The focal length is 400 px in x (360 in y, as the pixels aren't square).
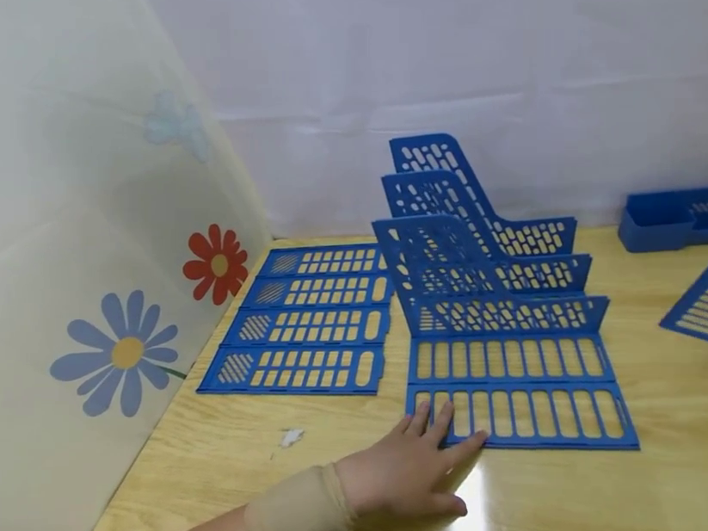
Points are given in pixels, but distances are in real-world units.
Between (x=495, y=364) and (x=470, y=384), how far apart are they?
4.7 centimetres

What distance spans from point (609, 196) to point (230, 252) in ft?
2.113

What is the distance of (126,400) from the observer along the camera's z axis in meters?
0.552

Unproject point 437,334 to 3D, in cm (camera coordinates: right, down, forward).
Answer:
(11.9, 10.9, 56.8)

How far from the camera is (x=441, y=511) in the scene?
0.384 m

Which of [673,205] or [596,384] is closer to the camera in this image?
[596,384]

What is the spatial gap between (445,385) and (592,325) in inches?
8.26

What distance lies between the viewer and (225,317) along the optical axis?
2.332ft

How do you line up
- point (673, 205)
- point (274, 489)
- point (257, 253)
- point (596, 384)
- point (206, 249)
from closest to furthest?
point (274, 489) < point (596, 384) < point (673, 205) < point (206, 249) < point (257, 253)

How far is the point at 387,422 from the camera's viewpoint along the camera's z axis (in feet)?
1.636

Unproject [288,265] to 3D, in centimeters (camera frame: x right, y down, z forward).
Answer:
(-12.1, -0.1, 78.2)

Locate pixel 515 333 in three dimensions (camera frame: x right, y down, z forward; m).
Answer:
(0.218, 0.102, 0.527)

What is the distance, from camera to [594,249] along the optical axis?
0.628m

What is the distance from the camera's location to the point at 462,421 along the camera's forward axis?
0.466 m

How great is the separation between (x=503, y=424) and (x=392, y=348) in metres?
0.185

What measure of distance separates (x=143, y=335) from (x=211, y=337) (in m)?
0.115

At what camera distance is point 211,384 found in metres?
0.609

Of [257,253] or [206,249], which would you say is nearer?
[206,249]

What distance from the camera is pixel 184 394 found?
61.3 centimetres

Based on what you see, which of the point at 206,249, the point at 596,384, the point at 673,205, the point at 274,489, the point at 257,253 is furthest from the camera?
the point at 257,253

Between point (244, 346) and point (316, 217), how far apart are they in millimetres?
275

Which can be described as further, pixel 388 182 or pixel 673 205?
pixel 673 205

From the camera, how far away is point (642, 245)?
0.560m
